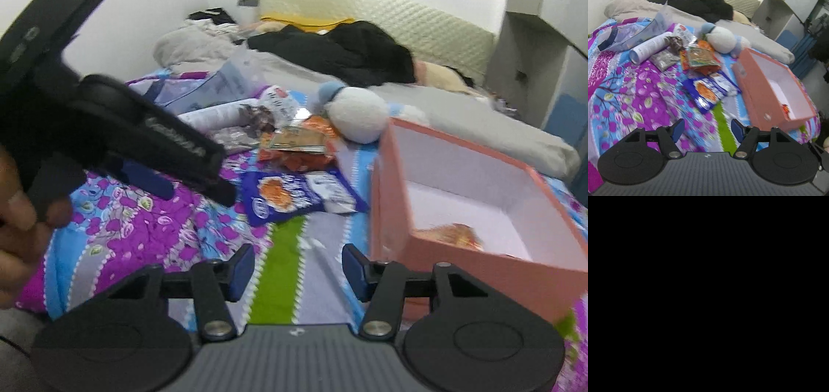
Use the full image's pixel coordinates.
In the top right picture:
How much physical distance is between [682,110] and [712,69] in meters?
0.183

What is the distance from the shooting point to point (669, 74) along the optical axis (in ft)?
1.090

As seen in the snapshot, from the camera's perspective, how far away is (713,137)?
0.829 feet

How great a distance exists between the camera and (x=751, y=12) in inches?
61.74

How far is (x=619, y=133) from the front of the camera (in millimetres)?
172

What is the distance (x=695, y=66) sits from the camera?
339 millimetres

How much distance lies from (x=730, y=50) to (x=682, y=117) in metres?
0.394

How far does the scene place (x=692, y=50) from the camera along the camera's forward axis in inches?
15.64

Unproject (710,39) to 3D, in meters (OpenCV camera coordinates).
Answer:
(0.008, -0.249, 0.460)

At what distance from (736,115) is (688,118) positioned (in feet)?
0.495

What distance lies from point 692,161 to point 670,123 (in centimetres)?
20.5

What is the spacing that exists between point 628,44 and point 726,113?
39.2 cm

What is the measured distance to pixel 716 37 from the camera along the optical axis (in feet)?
1.462

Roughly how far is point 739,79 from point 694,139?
282 mm

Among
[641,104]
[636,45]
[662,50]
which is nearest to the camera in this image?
[641,104]

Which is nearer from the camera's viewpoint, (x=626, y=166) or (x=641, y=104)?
(x=626, y=166)

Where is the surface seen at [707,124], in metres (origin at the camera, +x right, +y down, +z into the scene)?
(-0.002, 0.072, 0.270)

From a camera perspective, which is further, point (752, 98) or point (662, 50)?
point (662, 50)

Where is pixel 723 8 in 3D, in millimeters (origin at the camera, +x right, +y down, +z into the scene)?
(120, -694, 713)

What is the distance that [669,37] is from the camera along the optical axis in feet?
1.200

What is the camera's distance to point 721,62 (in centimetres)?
46.9

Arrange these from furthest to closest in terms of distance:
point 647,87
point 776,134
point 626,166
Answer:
1. point 647,87
2. point 776,134
3. point 626,166
